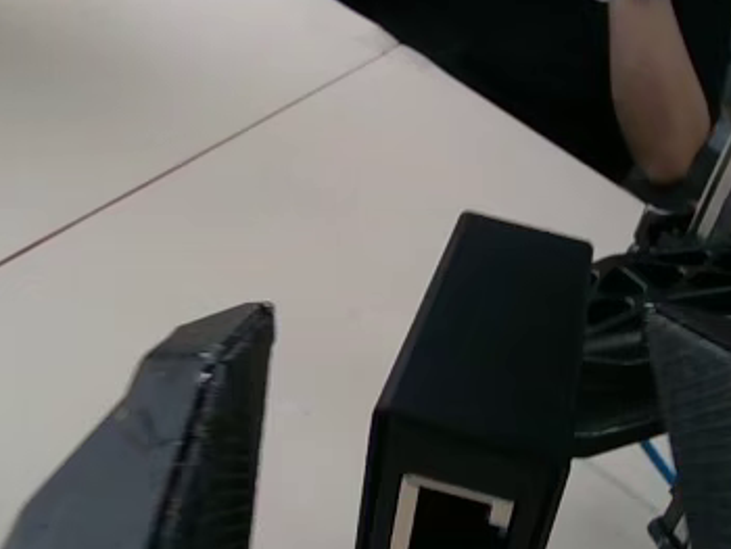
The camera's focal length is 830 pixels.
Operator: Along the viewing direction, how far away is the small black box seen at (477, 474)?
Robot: 0.088m
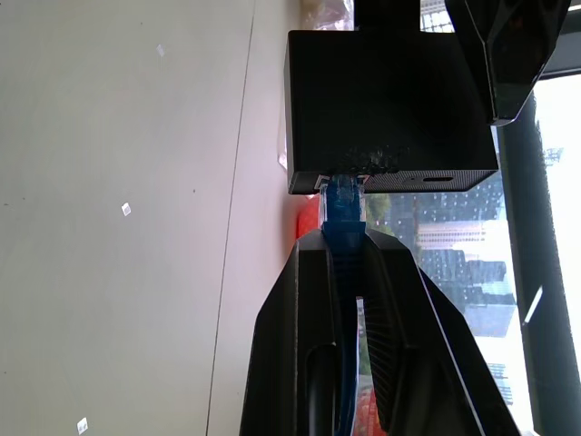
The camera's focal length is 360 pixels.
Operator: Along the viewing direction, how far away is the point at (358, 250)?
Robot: 0.089m
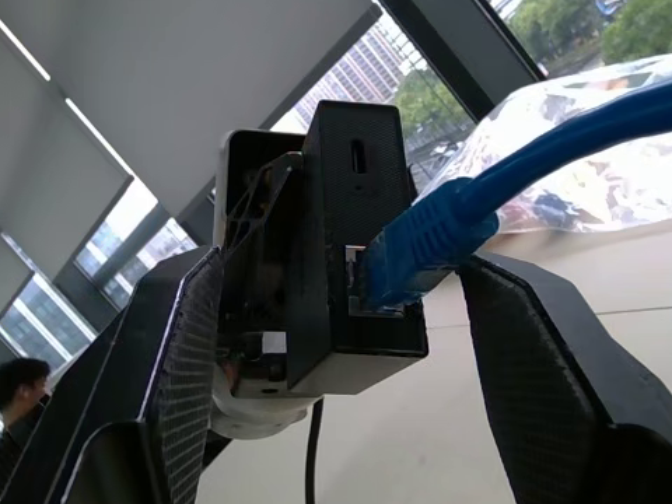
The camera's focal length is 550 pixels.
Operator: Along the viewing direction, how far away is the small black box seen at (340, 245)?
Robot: 0.108m
